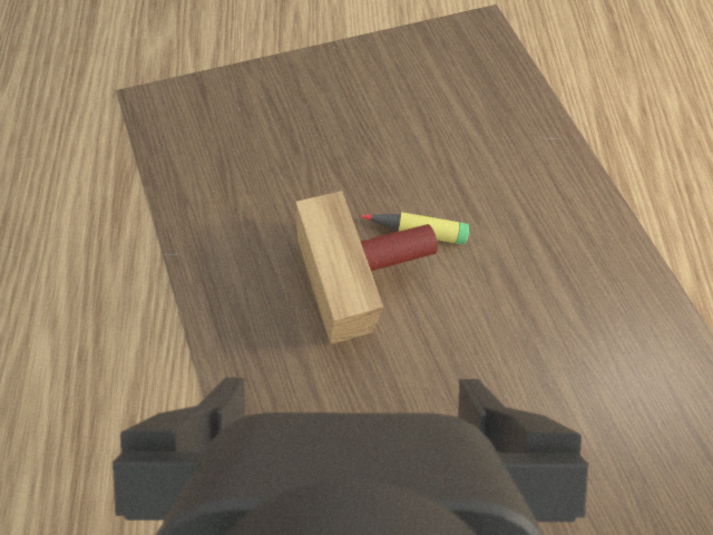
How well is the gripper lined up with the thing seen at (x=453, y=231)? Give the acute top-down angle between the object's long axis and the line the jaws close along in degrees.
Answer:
8°
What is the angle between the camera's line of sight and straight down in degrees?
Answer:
24°
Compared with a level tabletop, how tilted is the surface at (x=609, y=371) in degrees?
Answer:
0°
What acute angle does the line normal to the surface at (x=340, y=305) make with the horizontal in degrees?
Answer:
90°
